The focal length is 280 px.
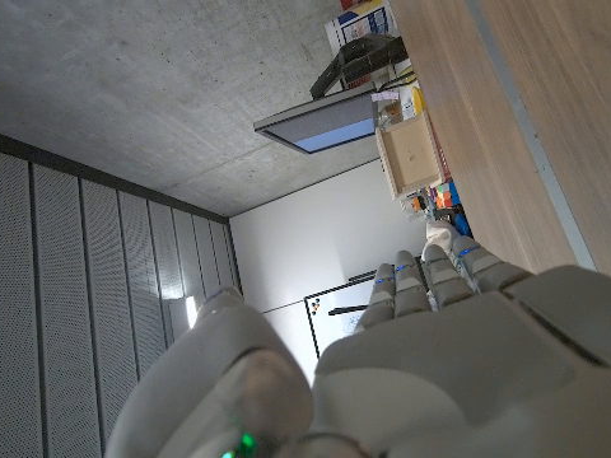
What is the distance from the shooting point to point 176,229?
2.087 m

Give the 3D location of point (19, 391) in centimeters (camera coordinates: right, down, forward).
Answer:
(-101.3, 53.7, 108.5)

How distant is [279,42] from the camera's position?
1198mm

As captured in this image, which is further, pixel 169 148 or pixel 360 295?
pixel 360 295

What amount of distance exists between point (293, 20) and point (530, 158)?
3.748 feet

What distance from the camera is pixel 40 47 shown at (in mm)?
1039

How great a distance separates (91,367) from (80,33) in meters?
1.204

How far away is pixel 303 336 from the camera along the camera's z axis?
227.6cm

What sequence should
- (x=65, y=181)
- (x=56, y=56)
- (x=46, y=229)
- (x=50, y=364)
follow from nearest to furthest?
(x=56, y=56) < (x=50, y=364) < (x=46, y=229) < (x=65, y=181)

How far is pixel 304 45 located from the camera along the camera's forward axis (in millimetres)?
1232

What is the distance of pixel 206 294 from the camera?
2141 mm

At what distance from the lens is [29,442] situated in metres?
1.061

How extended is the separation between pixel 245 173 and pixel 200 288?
2.709 ft

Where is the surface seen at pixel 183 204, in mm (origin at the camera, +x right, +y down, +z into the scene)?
(-905, -166, 2241)

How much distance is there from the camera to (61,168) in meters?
1.509

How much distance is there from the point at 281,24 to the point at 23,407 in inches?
62.91

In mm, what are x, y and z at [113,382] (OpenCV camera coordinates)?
(-885, 662, 1376)

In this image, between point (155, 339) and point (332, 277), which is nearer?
point (155, 339)

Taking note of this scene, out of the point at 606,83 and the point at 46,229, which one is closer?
the point at 606,83

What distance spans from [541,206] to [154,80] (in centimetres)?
140.7

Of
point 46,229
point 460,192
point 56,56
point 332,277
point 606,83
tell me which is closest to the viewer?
point 606,83

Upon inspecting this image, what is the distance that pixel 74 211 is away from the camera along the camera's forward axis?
58.85 inches

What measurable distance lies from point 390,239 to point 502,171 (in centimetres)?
199.5
